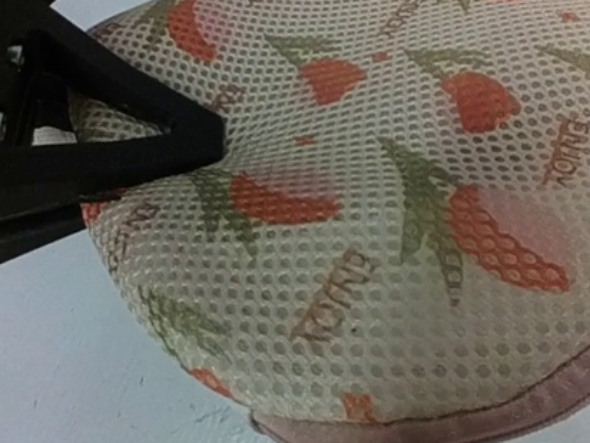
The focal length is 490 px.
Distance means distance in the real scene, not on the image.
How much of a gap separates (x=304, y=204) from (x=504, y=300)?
0.153 feet

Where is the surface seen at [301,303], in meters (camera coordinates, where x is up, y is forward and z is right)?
(-0.015, 0.090, 0.001)

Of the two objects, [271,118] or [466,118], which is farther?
[271,118]

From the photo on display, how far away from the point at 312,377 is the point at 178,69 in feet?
0.34

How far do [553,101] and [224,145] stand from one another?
0.291ft

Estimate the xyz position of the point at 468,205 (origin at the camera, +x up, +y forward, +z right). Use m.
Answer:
(0.003, 0.092, 0.034)

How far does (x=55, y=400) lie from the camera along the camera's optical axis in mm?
248

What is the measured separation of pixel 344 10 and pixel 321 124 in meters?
0.05

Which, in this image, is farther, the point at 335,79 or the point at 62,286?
the point at 62,286

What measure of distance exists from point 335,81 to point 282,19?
3.6 centimetres

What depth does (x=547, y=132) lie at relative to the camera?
0.323ft

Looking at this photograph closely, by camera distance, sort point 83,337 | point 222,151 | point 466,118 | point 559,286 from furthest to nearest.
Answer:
point 83,337 → point 222,151 → point 466,118 → point 559,286

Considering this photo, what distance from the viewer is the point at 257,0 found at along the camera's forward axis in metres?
0.16

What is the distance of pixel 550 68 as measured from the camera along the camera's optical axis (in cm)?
10.8

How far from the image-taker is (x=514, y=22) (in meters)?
0.12

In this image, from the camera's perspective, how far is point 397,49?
0.14 metres

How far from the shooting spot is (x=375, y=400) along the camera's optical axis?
76 mm

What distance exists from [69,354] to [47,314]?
3.3 centimetres

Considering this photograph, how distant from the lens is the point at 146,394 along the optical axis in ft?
0.76

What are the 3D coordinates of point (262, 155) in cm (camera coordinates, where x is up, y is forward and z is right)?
(1.7, 12.8, -0.8)

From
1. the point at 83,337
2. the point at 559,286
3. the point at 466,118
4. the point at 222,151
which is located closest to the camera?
the point at 559,286

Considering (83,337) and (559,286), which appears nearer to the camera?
(559,286)

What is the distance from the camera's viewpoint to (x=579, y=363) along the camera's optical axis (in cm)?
7.1
